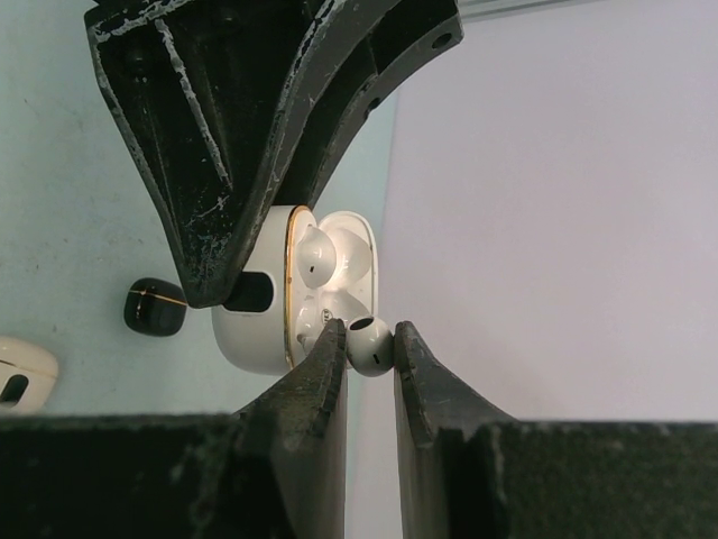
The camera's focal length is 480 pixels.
Query: Tell me the distance from the viewpoint to the surface at 641,370. Use a full sentence.
Result: In this image, the depth of the surface at 641,370 is roughly 64.5 cm.
Query: how far the surface at 620,110 from the surface at 331,148
Use a full sentence.
Result: The surface at 620,110 and the surface at 331,148 are 73.6 cm apart.
Query: Pick the nearer of the surface at 395,72 and the surface at 620,110. Use a full sentence.
Result: Comparing how far the surface at 395,72 and the surface at 620,110 are from the camera, the nearer is the surface at 395,72.
Query: What's the distance from my viewpoint to the surface at 331,148? Use a full sentence.
Result: The image puts the surface at 331,148 at a depth of 16.3 cm.
Query: Based on this photo, what's the distance between the surface at 45,407 and the surface at 395,72? Use a full sentence.
Result: Measured in 3D, the distance from the surface at 45,407 to the surface at 395,72 is 31.8 cm.
